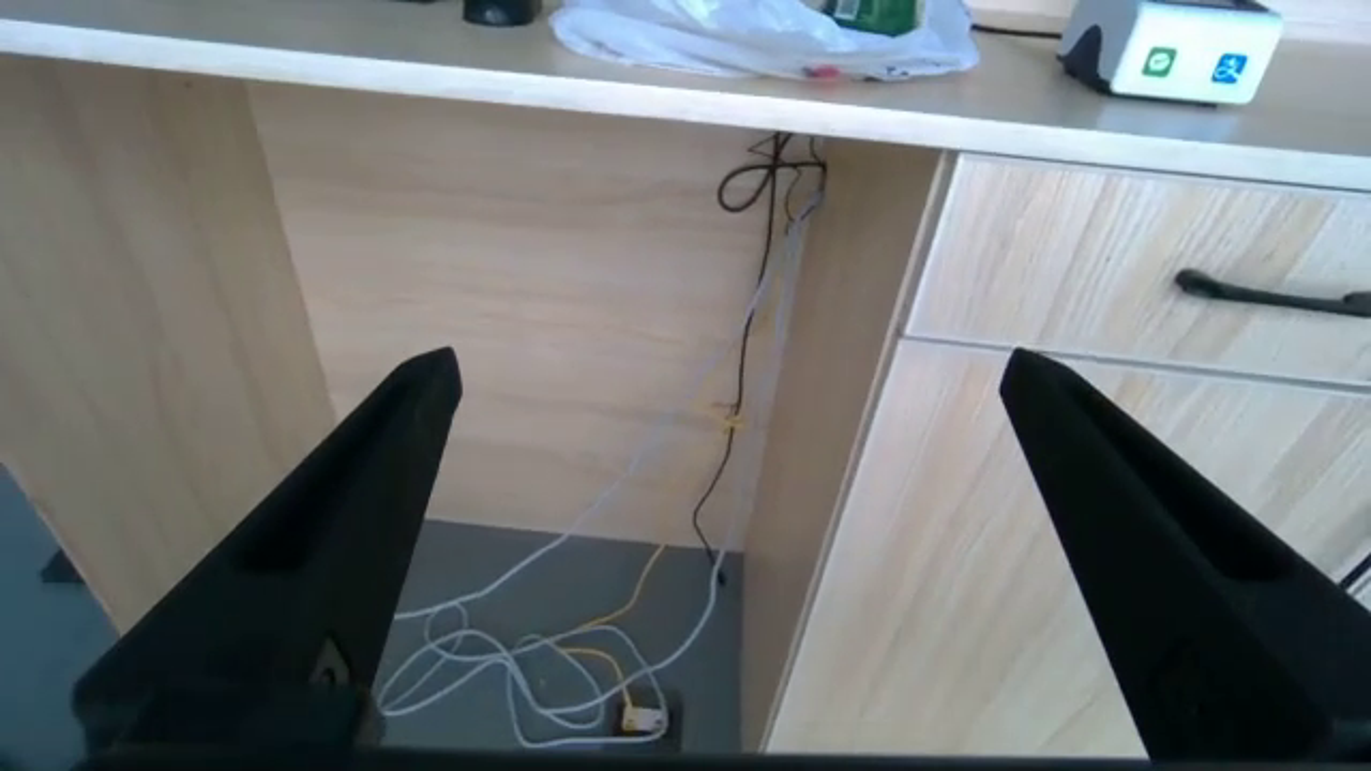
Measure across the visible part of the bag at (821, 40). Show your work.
Actual size ≈ 29.0 cm
Edges: (560, 40), (971, 40)
Size in the image = 971 − 560 = 411 px
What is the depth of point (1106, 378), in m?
0.490
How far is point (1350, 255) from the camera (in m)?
0.441
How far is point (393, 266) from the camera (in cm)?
110.1
